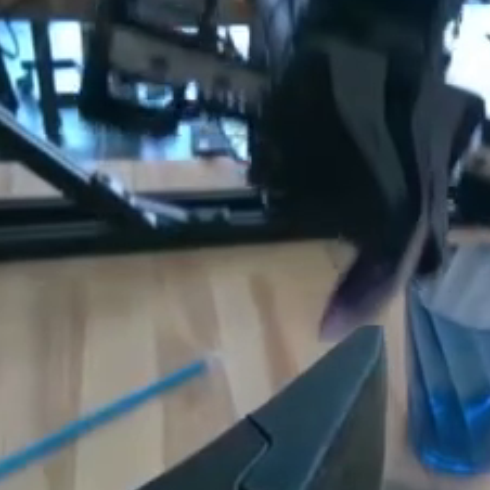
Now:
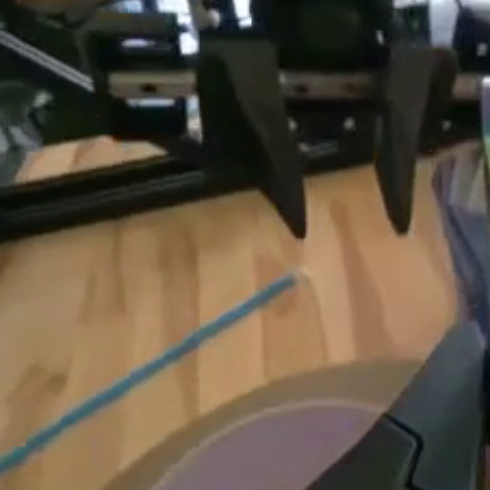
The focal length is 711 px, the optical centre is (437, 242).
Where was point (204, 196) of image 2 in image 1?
[100, 251]
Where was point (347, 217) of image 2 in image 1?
[272, 297]
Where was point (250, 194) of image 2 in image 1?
[160, 255]
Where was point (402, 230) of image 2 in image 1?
moved
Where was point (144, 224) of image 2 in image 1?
[18, 275]
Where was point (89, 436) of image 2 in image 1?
out of view
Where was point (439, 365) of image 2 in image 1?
on the gripper
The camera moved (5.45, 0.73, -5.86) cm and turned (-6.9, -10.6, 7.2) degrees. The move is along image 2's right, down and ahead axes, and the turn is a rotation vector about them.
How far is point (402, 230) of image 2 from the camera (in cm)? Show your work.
In image 1: it moved, so can't triangulate
Depth by eye ≈ 27.0 cm
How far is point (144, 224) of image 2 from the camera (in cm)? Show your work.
In image 1: (18, 275)
Lens distortion: small
With the camera's turn undone = (18, 275) rotated by (6.9, 10.6, -7.2) degrees = (181, 230)
Disparity in x = 181 - 144 = 37 px
Pixels from centre = 181 - 437 = -256 px
Depth = (focal length × move right - pixels from centre × move ahead) / disparity = (711 × 5.45 - (-256) × (-5.86)) / 37 = (3874.95 - 1500.16) / 37 = 2374.79 / 37 = 64.2 cm
